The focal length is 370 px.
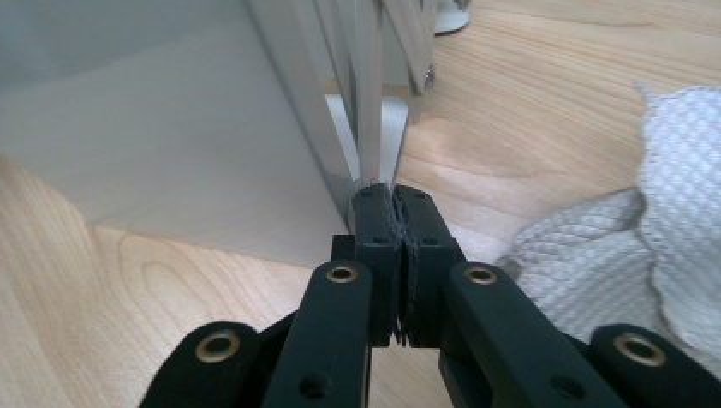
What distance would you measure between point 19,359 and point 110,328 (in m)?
0.036

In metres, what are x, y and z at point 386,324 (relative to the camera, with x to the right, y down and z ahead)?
(0.006, 0.026, 0.080)

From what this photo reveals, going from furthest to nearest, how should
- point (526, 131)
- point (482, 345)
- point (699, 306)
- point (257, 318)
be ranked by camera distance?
point (526, 131)
point (257, 318)
point (699, 306)
point (482, 345)

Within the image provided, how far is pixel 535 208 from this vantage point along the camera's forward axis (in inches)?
5.34

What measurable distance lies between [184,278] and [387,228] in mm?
100

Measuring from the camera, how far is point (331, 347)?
0.179 ft

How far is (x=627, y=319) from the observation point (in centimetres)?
8.5

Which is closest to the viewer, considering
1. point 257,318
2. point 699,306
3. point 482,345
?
point 482,345

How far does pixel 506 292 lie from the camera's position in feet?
0.220

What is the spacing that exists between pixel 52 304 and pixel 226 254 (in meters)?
0.076

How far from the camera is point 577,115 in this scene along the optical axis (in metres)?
0.153

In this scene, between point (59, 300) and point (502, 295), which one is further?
point (59, 300)

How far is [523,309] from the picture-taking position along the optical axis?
0.063 metres

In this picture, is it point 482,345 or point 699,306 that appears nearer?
point 482,345

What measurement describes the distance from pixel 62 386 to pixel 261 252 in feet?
0.276

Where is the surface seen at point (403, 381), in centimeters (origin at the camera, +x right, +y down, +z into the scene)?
(1.3, 5.5, 11.5)

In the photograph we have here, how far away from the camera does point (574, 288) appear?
8.5 centimetres

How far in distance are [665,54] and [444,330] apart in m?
0.170

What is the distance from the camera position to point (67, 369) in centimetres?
13.5

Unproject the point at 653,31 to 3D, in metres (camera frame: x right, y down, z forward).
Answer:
(0.134, -0.079, 0.169)

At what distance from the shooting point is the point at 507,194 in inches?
5.53

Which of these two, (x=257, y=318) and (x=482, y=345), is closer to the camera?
(x=482, y=345)

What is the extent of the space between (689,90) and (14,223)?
0.271m
